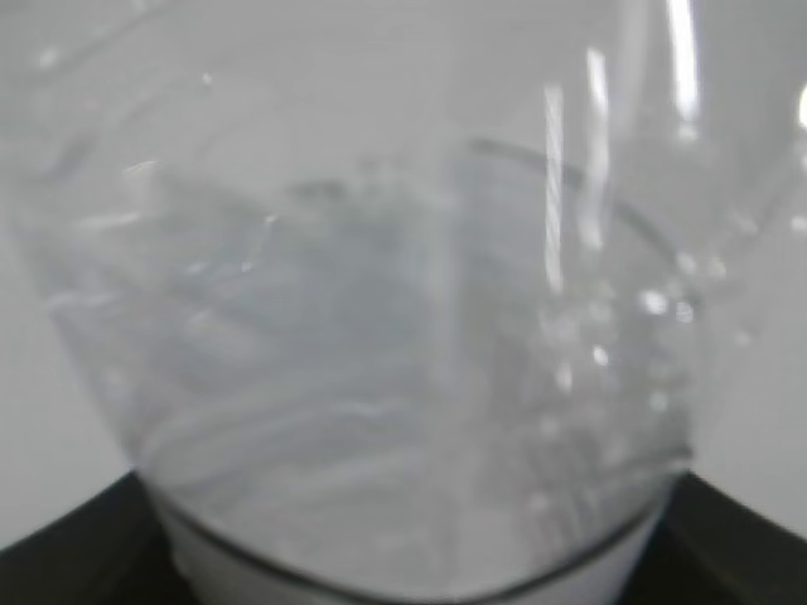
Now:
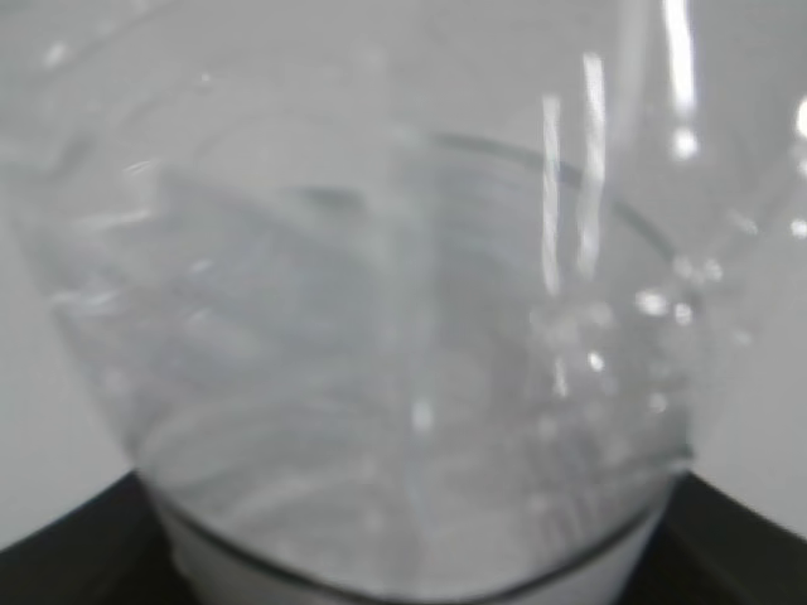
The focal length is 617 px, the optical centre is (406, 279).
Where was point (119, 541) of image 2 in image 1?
on the gripper
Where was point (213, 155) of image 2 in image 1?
[216, 173]
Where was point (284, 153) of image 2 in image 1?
[286, 168]
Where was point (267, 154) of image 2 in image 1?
[270, 170]
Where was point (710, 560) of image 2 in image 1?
on the gripper
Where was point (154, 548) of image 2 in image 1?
on the gripper
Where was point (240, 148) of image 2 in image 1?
[242, 164]
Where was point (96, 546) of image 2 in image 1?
on the gripper
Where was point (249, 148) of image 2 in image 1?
[251, 164]
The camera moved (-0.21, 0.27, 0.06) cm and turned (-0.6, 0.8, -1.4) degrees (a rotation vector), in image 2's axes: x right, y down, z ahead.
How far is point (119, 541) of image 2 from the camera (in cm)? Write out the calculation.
Match in image 1: it moves with the camera, so can't triangulate
Depth by eye ≈ 7.0 cm
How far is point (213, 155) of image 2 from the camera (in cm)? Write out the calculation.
Match in image 1: (216, 173)
Lens distortion: small
With the camera's turn undone = (216, 173) rotated by (0.6, -0.8, 1.4) degrees = (209, 161)
Shift in y = 161 - 155 = 6 px, too small to triangulate
Depth by eye ≈ 31.0 cm
